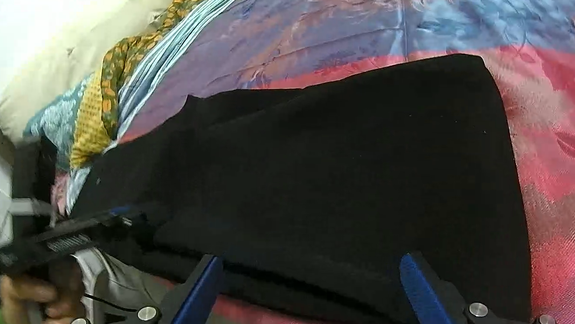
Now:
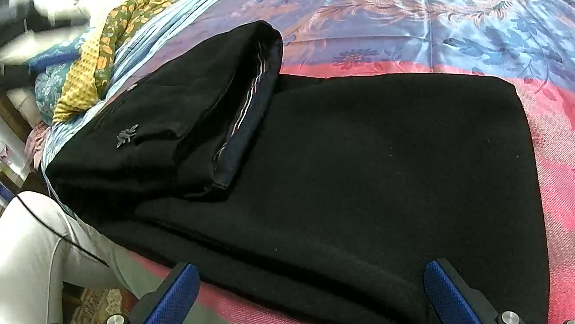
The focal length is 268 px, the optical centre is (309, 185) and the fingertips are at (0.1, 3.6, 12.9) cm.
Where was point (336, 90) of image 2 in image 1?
[313, 97]
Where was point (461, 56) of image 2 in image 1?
[434, 38]
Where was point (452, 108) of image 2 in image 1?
[422, 94]
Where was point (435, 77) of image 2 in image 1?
[402, 67]
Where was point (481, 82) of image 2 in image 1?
[445, 62]
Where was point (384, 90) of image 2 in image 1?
[354, 90]
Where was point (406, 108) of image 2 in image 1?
[379, 103]
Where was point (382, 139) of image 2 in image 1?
[355, 140]
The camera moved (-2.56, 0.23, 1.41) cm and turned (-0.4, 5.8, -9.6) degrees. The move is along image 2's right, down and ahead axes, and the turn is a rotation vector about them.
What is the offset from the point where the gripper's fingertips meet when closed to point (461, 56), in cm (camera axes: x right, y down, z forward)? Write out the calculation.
Same point in image 1: (434, 38)
Lens distortion: too large to triangulate
Estimated depth ≈ 21.3 cm
Right of the camera ≈ 15.1 cm
Down from the camera ≈ -12.8 cm
From the fingertips = (right, down, depth) - fingertips = (15.1, -12.8, 21.3) - (0.1, 3.6, 12.9) = (15.0, -16.4, 8.4) cm
Would closing now pinch that exact spot? no
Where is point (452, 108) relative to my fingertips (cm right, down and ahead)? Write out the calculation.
Same point in image 1: (422, 94)
Lens distortion: too large to triangulate
Estimated depth ≈ 13.9 cm
Right of the camera ≈ 8.6 cm
Down from the camera ≈ -4.6 cm
From the fingertips = (right, down, depth) - fingertips = (8.6, -4.6, 13.9) - (0.1, 3.6, 12.9) = (8.5, -8.2, 1.0) cm
Would closing now pinch that exact spot? no
